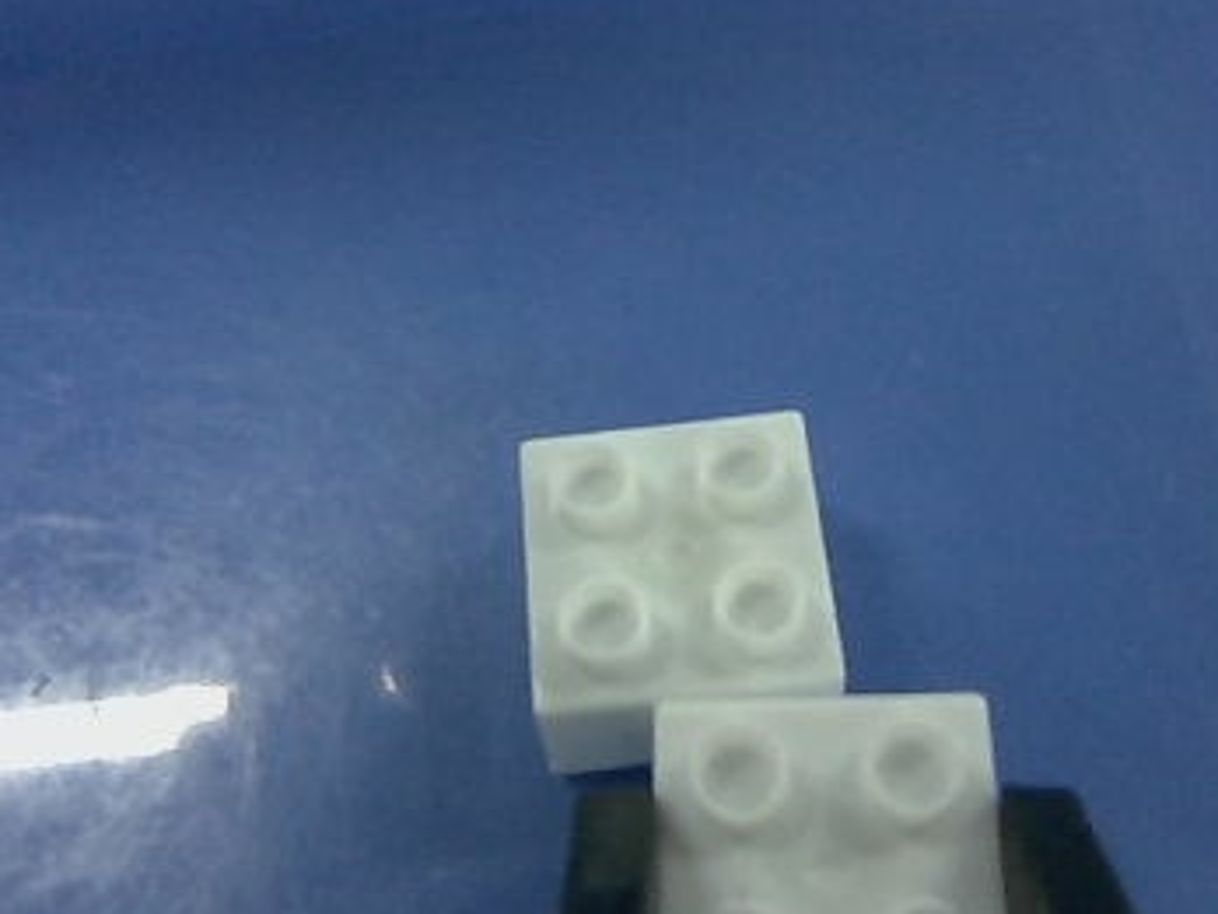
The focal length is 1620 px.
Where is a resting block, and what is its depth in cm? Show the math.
Pixel: (677, 590)
Edge pixels: (530, 609), (828, 567)
Size in pixels = √((828 - 530)² + (609 - 567)²) = 301 px
Physical size ≈ 3.2 cm
Distance = focal length × physical size / size in pixels = 1620 × 3.2 / 301 = 17.2 cm
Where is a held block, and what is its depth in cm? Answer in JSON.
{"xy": [831, 884], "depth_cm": 14.5}
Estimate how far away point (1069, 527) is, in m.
0.194
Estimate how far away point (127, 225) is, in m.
0.222
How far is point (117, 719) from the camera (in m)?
0.183
